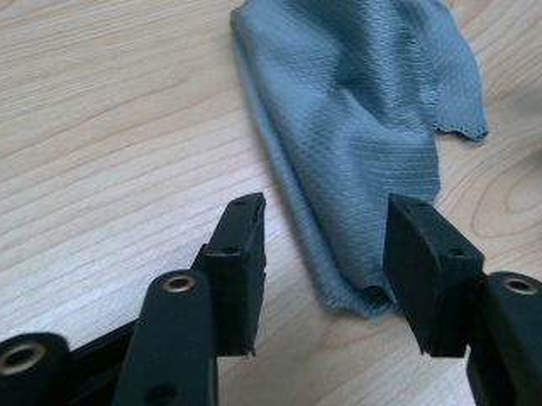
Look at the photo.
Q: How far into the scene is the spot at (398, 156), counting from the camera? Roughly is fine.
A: Roughly 124 mm
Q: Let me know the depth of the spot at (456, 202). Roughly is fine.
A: Roughly 146 mm
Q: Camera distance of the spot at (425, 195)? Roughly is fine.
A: Roughly 132 mm
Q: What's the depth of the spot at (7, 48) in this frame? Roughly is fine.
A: Roughly 174 mm
